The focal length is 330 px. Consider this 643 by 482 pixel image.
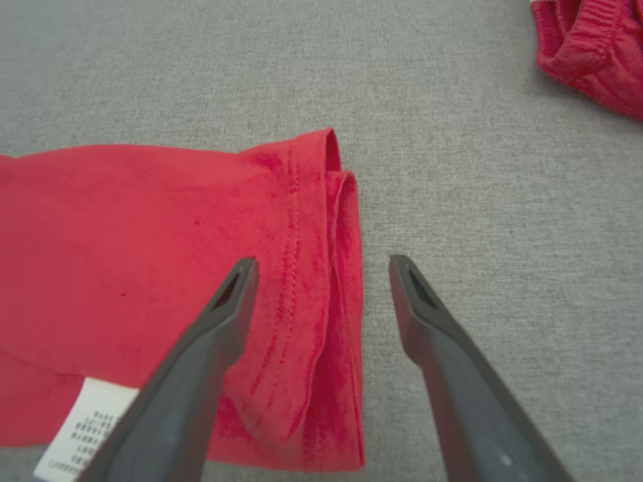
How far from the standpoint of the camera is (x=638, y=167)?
0.147m

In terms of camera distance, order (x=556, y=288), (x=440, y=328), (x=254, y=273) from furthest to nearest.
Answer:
(x=556, y=288) → (x=254, y=273) → (x=440, y=328)

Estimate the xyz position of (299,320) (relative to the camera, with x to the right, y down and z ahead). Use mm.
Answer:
(-8, 28, 115)

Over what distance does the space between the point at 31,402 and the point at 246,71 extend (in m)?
0.188

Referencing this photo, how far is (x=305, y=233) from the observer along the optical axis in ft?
0.414

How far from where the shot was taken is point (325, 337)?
0.362ft

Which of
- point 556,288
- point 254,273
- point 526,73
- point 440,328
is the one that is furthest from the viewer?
point 526,73

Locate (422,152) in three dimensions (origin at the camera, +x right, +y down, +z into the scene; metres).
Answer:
(0.047, -0.042, 0.156)

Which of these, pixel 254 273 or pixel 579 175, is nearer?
pixel 254 273

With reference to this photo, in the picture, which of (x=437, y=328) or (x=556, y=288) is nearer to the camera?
(x=437, y=328)

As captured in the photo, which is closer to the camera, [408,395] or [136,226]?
[408,395]

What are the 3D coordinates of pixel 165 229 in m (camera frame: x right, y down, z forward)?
(-0.068, -0.005, 0.141)

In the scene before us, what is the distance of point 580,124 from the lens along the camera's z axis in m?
0.159

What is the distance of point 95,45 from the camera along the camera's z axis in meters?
0.215

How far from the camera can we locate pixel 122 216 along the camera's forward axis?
0.144 metres

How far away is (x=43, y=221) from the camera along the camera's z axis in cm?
14.2

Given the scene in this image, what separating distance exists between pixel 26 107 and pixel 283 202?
18.5 cm

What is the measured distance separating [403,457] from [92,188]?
0.170 metres

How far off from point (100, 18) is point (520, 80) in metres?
0.289

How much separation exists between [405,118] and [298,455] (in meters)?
0.152

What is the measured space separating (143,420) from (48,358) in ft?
0.334

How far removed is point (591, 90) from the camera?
0.512 ft

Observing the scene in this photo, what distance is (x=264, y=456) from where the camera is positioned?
110 mm
